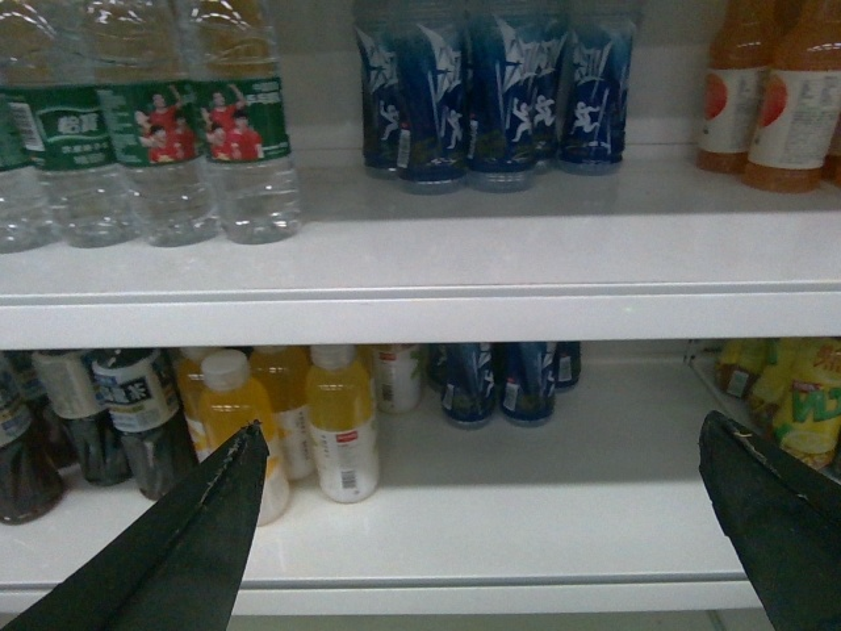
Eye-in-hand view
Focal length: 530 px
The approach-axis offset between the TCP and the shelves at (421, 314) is 21.8 centimetres.
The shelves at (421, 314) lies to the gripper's left.
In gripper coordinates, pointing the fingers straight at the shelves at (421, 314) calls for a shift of 1.4 centimetres to the left and 9.2 centimetres down.
